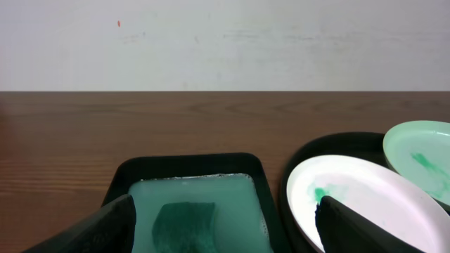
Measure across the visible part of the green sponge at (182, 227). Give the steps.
True size ≈ 6.2 cm
Edge pixels: (153, 227), (212, 227)
Size in pixels = 212 − 153 = 59 px
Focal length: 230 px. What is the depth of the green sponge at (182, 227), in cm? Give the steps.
Distance from the camera = focal length × true size ÷ size in pixels = 230 × 6.2 ÷ 59 = 24.2 cm
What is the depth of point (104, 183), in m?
0.320
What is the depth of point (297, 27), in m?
0.528
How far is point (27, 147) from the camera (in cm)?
38.3
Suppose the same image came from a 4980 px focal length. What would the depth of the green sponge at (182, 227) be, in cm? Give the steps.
Distance from the camera = focal length × true size ÷ size in pixels = 4980 × 6.2 ÷ 59 = 523.3 cm
